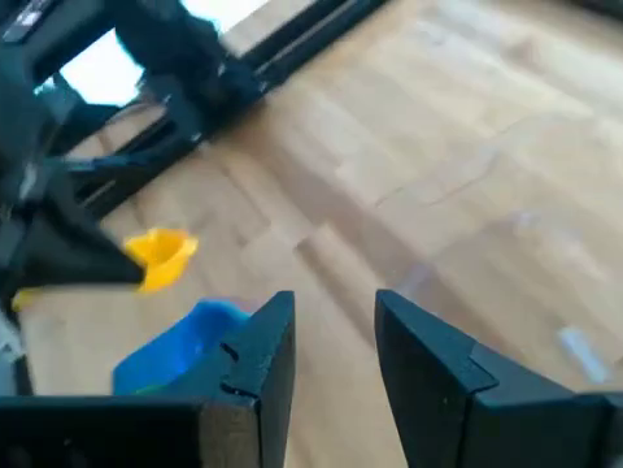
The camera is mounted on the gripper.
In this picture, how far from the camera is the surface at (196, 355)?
About 33.3 centimetres.

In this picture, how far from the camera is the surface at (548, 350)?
About 32.2 centimetres.

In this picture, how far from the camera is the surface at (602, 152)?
About 38.3 centimetres.

